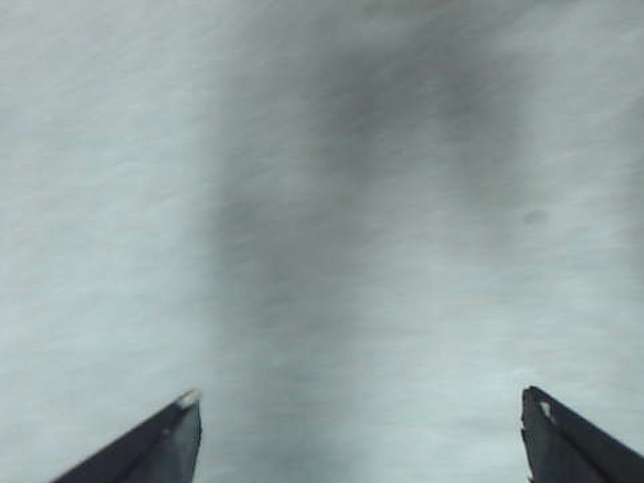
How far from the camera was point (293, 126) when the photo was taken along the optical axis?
0.933ft

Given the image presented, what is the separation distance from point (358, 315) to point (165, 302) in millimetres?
87

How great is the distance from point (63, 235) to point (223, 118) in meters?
0.088

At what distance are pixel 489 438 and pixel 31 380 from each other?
0.203 meters

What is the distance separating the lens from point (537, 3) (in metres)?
0.293

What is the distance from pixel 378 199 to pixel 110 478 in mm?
207

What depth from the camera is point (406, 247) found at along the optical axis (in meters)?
0.279

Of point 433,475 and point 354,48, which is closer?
point 433,475

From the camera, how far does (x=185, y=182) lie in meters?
0.281

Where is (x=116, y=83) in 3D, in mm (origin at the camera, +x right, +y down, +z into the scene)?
(-92, -71, 286)

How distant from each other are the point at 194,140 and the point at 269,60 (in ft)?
0.167

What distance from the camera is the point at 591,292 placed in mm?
277

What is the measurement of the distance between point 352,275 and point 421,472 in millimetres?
94

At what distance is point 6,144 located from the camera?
28.2cm

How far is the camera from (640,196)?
0.927 ft

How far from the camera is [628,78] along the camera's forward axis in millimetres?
289

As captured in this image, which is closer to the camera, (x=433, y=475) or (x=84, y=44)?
(x=433, y=475)

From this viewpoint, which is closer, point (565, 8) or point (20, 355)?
point (20, 355)

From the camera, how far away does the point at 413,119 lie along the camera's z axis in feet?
0.937

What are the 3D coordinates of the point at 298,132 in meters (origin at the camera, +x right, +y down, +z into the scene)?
(-0.011, -0.050, 0.284)

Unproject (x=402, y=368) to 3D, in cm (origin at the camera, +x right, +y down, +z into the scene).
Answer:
(3.7, 5.8, 27.2)
